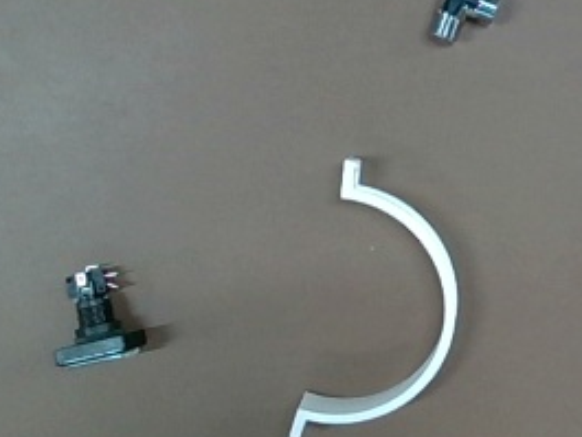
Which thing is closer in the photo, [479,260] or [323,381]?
[479,260]

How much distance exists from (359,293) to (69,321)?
0.21m

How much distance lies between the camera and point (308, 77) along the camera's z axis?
0.57 metres

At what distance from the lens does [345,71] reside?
56.3 centimetres

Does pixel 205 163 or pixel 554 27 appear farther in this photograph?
pixel 205 163

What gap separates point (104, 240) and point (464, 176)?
0.25 metres

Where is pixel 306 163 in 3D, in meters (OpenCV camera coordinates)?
(0.012, -0.037, 0.579)

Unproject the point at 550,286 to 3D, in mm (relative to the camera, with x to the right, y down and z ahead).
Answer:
(173, 46, 554)

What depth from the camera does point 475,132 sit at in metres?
0.55

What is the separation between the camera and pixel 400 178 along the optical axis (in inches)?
22.29

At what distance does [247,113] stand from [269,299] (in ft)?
0.42

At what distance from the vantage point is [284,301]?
599 mm

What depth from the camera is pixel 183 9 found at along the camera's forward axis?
0.58m

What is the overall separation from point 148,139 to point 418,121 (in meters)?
0.18

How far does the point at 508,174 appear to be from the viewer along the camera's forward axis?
549 millimetres

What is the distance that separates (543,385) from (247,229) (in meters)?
0.23

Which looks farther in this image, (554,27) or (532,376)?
(532,376)

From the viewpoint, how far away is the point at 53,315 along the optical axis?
0.64 meters

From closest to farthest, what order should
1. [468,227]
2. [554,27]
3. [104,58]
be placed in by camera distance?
1. [554,27]
2. [468,227]
3. [104,58]

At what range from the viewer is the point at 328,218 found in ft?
1.91

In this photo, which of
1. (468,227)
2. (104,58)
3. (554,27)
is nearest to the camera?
(554,27)

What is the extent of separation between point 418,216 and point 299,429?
16.9 centimetres

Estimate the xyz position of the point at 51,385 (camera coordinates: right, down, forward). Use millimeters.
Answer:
(-164, 116, 648)
